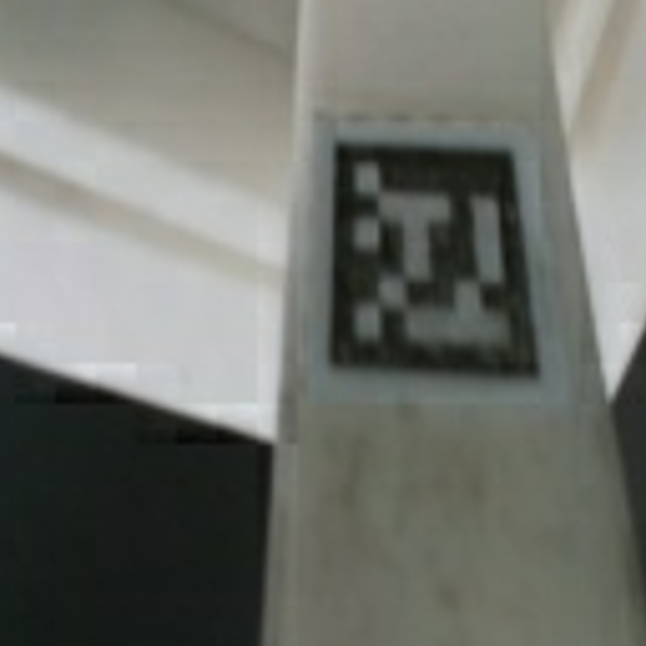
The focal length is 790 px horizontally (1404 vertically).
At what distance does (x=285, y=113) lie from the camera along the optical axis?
14.2 cm

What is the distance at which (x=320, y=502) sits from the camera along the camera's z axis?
68mm

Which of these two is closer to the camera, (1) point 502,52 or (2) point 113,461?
(1) point 502,52

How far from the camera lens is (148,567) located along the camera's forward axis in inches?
8.20

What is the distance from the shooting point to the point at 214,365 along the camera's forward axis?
0.144 m

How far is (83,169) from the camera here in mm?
128

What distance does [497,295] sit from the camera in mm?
80

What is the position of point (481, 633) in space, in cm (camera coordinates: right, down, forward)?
(1.3, 1.4, 6.3)

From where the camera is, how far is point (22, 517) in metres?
0.200

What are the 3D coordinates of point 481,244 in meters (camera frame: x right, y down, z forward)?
(0.017, -0.005, 0.083)

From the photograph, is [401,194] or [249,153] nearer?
[401,194]

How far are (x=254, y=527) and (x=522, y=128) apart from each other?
4.91 inches

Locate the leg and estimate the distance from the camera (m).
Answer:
[441,497], 0.069 m

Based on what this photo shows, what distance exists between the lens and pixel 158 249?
134 millimetres

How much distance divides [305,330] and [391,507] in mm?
15

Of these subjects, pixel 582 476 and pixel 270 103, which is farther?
pixel 270 103

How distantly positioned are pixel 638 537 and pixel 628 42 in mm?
109
